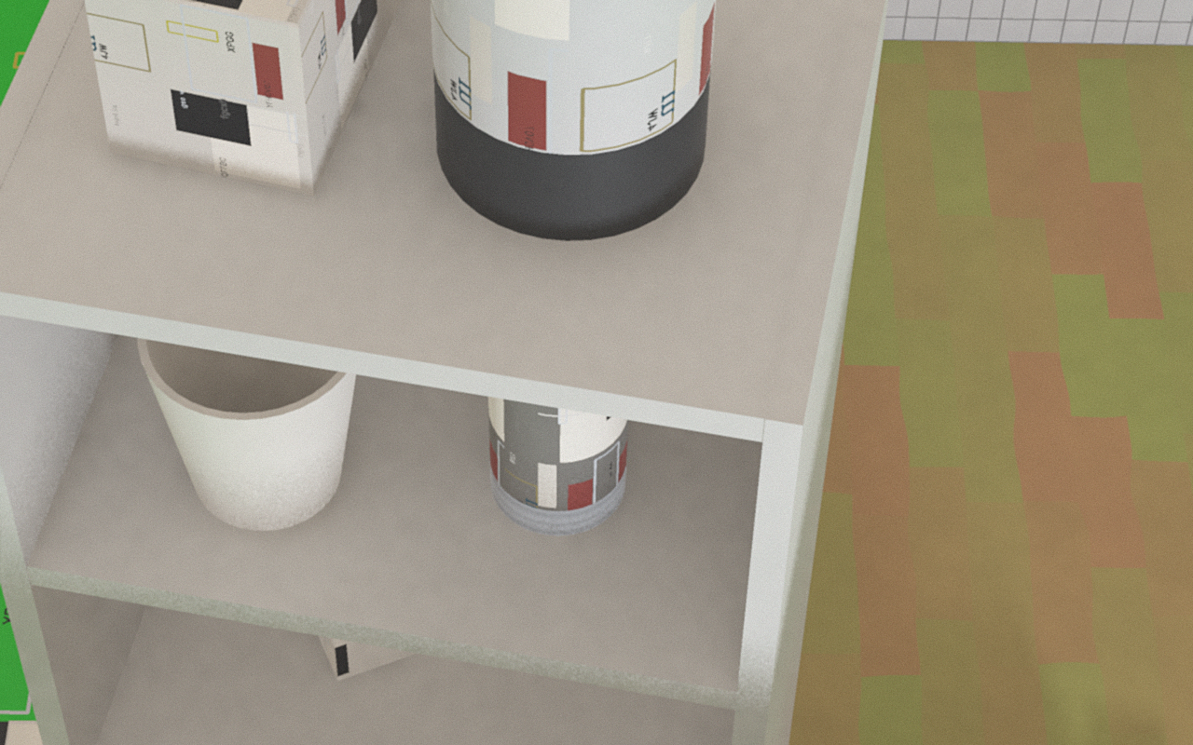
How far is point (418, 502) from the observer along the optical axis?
3.338ft

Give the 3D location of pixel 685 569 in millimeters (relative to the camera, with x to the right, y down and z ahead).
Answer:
(32, 70, 1001)

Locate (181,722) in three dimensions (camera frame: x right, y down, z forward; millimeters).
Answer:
(-167, 141, 1136)

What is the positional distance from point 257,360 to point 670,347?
0.211 meters

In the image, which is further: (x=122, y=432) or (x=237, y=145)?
(x=122, y=432)

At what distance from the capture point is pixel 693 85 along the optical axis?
2.848 feet

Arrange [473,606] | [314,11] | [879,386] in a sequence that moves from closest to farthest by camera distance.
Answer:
[314,11], [473,606], [879,386]

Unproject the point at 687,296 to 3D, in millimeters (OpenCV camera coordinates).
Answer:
(28, -24, 880)

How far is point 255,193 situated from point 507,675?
31.7cm

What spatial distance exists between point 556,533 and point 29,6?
2.116 metres

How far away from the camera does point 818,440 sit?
1.040 m

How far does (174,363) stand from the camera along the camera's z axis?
39.02 inches

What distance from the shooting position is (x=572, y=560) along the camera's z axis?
1.003 m

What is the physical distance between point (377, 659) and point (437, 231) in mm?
304

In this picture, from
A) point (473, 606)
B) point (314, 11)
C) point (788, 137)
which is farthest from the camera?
point (473, 606)

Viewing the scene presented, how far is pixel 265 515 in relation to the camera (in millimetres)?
998

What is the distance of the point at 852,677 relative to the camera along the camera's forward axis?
1532mm

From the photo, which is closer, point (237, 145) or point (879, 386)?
point (237, 145)

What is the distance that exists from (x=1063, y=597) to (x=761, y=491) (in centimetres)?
72.6

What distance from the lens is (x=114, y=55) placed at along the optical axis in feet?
2.873

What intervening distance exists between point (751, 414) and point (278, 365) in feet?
0.772

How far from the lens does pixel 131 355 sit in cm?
105.8

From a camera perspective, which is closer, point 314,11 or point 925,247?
point 314,11
